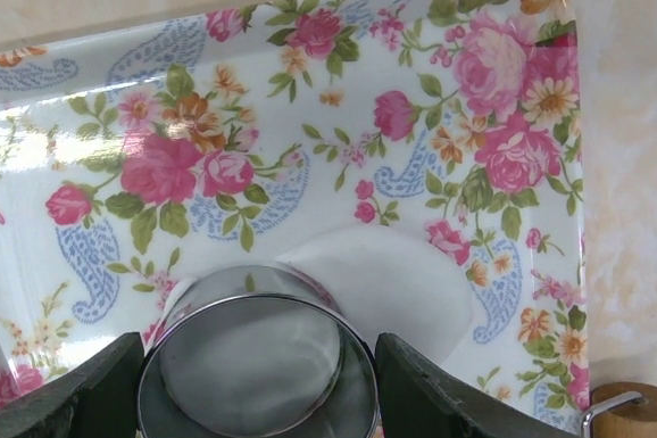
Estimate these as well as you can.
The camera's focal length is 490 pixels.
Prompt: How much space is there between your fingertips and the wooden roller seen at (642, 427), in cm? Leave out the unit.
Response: 15.5

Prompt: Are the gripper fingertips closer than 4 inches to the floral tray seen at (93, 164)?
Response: Yes

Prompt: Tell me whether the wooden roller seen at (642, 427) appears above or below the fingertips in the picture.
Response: Below

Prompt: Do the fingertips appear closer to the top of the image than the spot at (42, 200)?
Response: No

